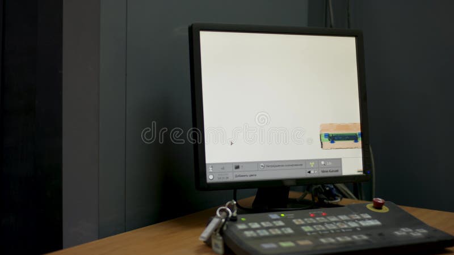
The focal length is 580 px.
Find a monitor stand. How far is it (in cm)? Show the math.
Position in the image: (282, 200)
Endpoints: (254, 199), (339, 205)
Size in pixels = √((339 − 254)² + (205 − 199)²) = 85 px
Real size ≈ 18.2 cm
Depth = focal length × real size ÷ size in pixels = 580 × 18.2 ÷ 85 = 124.2 cm
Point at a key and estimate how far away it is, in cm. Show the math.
Position in the image: (215, 222)
Endpoints: (200, 240), (228, 208)
Size in pixels = √((228 − 200)² + (240 − 208)²) = 43 px
Real size ≈ 7.2 cm
Depth = focal length × real size ÷ size in pixels = 580 × 7.2 ÷ 43 = 97.1 cm
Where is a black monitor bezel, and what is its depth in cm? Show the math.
Position in the image: (199, 105)
Endpoints: (190, 88), (368, 128)
Size in pixels = √((368 − 190)² + (128 − 88)²) = 182 px
Real size ≈ 36.5 cm
Depth = focal length × real size ÷ size in pixels = 580 × 36.5 ÷ 182 = 116.3 cm
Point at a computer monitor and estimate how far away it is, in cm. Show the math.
Position in the image: (277, 106)
Endpoints: (192, 83), (368, 130)
Size in pixels = √((368 − 192)² + (130 − 83)²) = 182 px
Real size ≈ 37.6 cm
Depth = focal length × real size ÷ size in pixels = 580 × 37.6 ÷ 182 = 119.8 cm
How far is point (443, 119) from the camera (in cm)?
153.5
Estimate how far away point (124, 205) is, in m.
1.162
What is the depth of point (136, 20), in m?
1.188
